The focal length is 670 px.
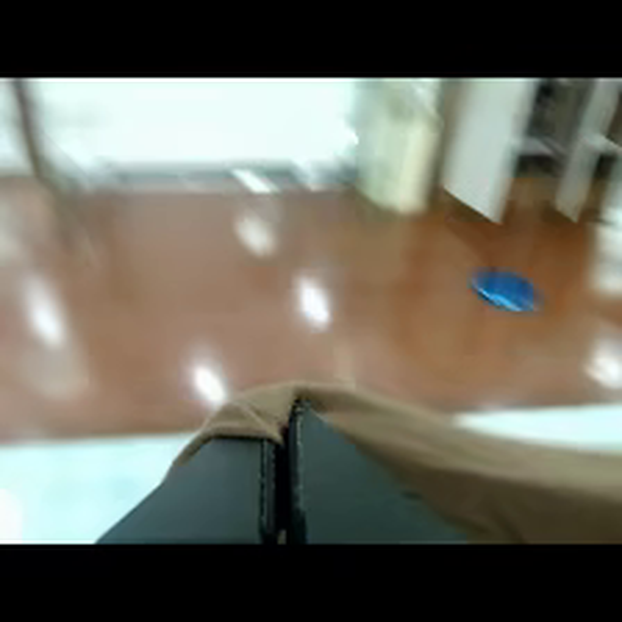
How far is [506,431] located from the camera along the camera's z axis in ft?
3.23

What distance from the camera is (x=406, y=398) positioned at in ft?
3.38

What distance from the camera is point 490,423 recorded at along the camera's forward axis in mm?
994
